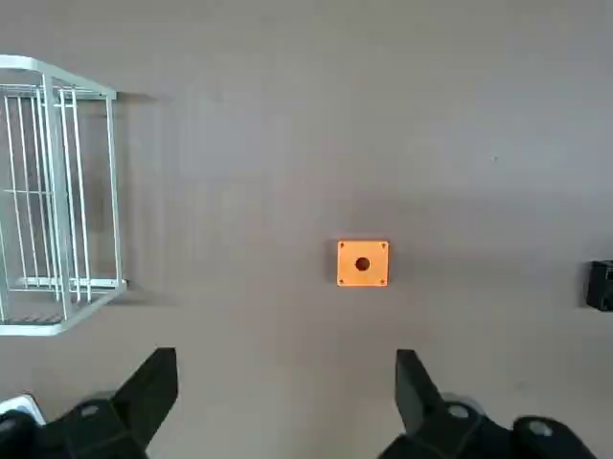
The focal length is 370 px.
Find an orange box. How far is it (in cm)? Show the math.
Position in the image: (362, 258)
Edges: (337, 263), (388, 263)
Apparent span = 388 - 337 = 51 px
True span ≈ 7.9 cm
Distance from the camera = focal length × true span / apparent span = 370 × 7.9 / 51 = 57.3 cm
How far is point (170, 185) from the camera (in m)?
0.589
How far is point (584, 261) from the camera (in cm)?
61.1
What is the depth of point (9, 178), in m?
0.584
